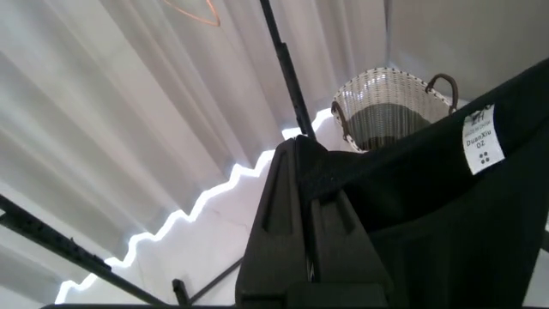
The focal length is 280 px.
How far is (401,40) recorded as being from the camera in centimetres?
155.1

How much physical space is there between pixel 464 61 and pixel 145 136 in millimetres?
1530

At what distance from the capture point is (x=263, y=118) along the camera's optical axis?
4.800 ft

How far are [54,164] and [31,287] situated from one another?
0.636 meters

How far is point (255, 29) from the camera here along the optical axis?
3.967ft

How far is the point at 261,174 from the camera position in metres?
1.463

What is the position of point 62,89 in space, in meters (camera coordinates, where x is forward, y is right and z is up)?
(0.971, -0.733, 0.228)

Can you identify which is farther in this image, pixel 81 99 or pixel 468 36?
pixel 468 36

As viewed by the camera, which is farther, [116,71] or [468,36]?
[468,36]

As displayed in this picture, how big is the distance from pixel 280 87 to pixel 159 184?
0.760 m

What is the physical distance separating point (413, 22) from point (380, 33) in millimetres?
180

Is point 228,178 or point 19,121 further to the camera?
point 228,178

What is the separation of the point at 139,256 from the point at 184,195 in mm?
351

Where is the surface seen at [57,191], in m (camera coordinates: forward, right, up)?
(1.115, -0.860, -0.149)

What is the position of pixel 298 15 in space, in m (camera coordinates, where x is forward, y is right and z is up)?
(1.273, 0.124, 0.639)

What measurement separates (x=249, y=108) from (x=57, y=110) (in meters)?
0.766

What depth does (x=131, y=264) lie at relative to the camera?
131.0 cm

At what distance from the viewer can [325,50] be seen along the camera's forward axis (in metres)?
1.437

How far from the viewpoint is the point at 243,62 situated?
1.253 m

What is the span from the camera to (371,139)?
47.67 inches

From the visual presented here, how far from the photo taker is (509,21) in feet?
3.713
